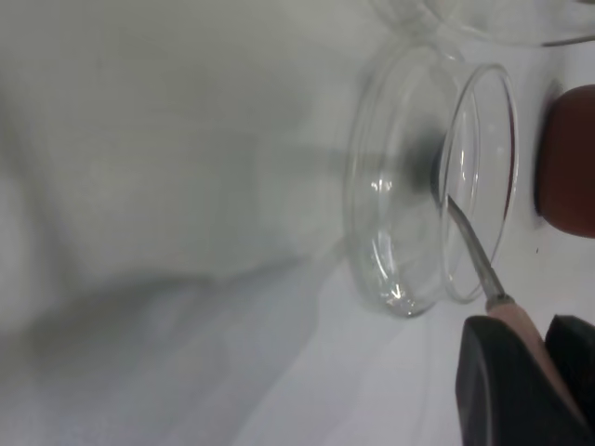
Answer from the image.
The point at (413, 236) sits 21 cm from the camera.
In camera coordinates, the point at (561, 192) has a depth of 33 cm.
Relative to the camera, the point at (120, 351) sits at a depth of 11 cm.
